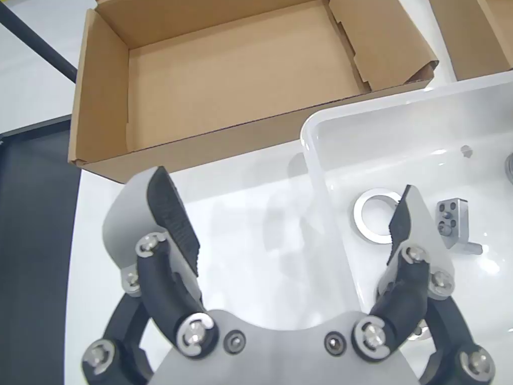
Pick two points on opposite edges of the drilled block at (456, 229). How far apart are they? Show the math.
Actual size ≈ 4.9 cm
Edge pixels: (447, 199), (464, 253)
Size in the image = √((464 − 447)² + (253 − 199)²) = 57 px
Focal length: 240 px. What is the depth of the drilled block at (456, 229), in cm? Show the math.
Distance from the camera = focal length × actual size ÷ size in the image = 240 × 4.9 ÷ 57 = 20.6 cm
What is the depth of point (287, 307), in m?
0.210
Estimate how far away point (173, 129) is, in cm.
28.3
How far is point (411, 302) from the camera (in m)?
0.069
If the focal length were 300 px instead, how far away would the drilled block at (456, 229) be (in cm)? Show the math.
Distance from the camera = focal length × actual size ÷ size in the image = 300 × 4.9 ÷ 57 = 25.8 cm
